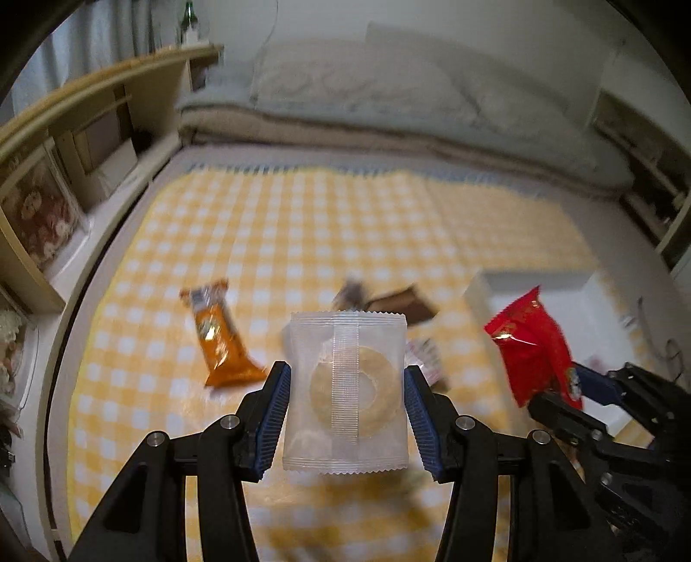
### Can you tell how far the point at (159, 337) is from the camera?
254 mm

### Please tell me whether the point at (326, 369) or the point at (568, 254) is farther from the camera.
The point at (568, 254)

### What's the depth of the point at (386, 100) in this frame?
574 mm

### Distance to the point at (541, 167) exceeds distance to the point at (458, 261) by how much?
284 mm

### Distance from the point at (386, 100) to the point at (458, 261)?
528 mm

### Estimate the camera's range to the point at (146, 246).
316 mm

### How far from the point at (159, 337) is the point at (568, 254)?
712 mm

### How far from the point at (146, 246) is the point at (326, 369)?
368 mm

